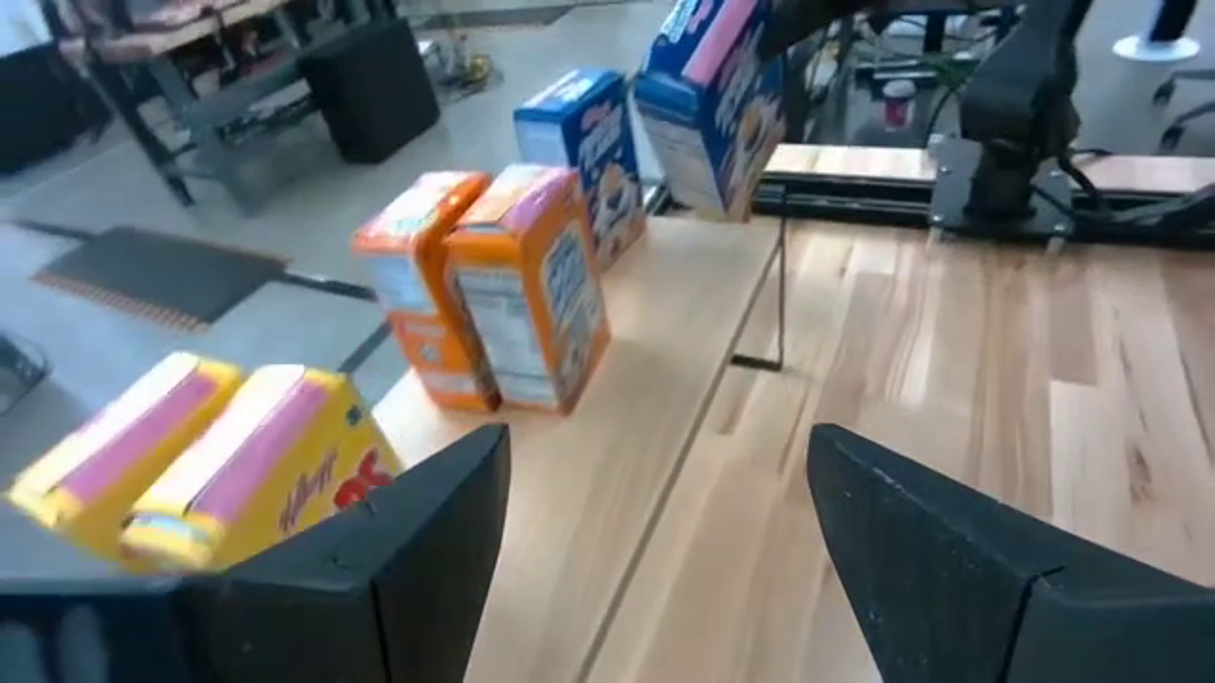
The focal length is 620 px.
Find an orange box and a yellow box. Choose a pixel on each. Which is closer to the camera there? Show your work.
Orange box: at (521, 257), depth ≈ 27.7 cm
Yellow box: at (293, 456), depth ≈ 20.4 cm
Compare the depths: 20.4 < 27.7
Closer: yellow box
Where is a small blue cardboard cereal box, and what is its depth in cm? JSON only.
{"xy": [707, 93], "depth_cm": 27.4}
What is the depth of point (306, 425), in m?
0.21
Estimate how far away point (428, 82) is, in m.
3.46
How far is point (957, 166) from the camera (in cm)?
69.5
